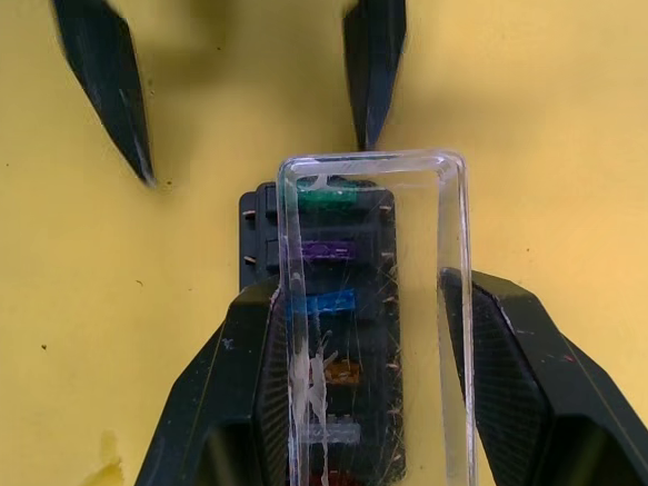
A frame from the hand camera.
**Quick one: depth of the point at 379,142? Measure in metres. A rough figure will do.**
0.16 metres

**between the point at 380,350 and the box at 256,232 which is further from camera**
the box at 256,232

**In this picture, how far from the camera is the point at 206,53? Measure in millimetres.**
165 millimetres

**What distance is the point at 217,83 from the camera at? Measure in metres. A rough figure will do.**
0.16 metres

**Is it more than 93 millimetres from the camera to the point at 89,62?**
yes

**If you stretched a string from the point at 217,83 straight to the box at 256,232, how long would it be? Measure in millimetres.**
63 millimetres

